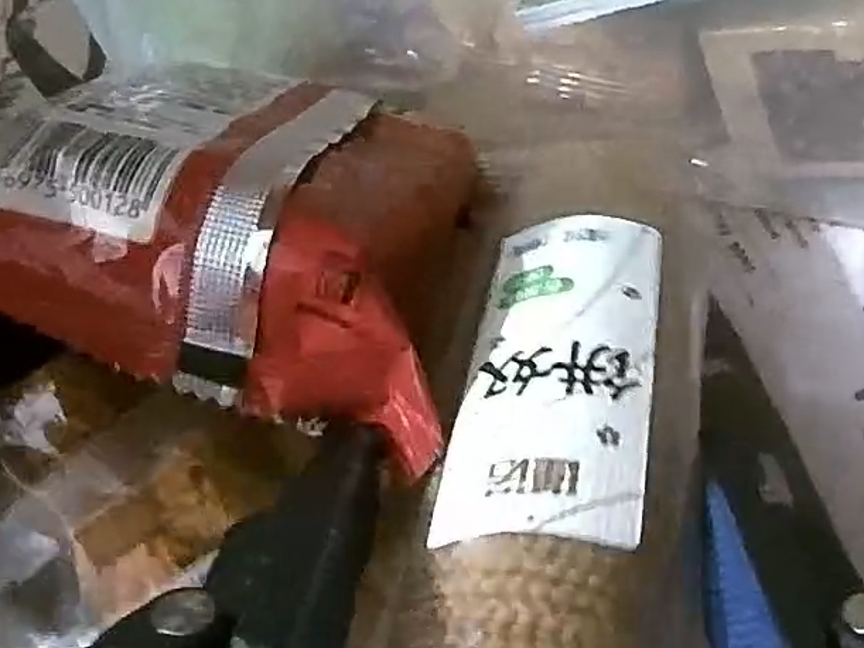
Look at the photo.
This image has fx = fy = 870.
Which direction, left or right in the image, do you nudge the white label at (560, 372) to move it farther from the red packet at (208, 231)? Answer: Right.
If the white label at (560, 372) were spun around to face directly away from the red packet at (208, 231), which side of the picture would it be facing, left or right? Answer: Right.
